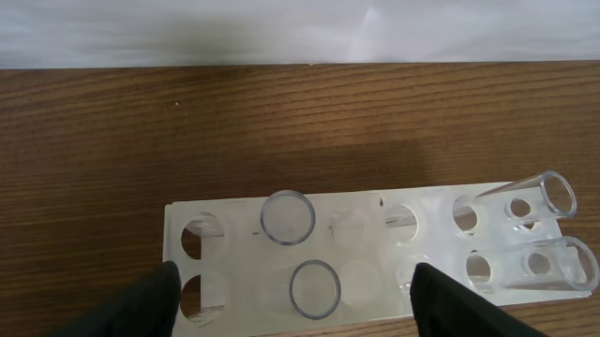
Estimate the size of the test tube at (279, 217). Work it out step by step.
Physical size ≈ 2.4 cm
Opposite edges: (260, 217), (315, 217)
Size in pixels = 315 − 260 = 55 px
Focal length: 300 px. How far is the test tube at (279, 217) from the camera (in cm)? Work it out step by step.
Depth = focal length × physical size ÷ size in pixels = 300 × 2.4 ÷ 55 = 13.1 cm
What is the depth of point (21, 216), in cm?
20.4
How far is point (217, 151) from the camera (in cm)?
23.3
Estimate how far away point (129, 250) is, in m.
0.20
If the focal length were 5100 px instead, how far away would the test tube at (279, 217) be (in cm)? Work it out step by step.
Depth = focal length × physical size ÷ size in pixels = 5100 × 2.4 ÷ 55 = 222.5 cm
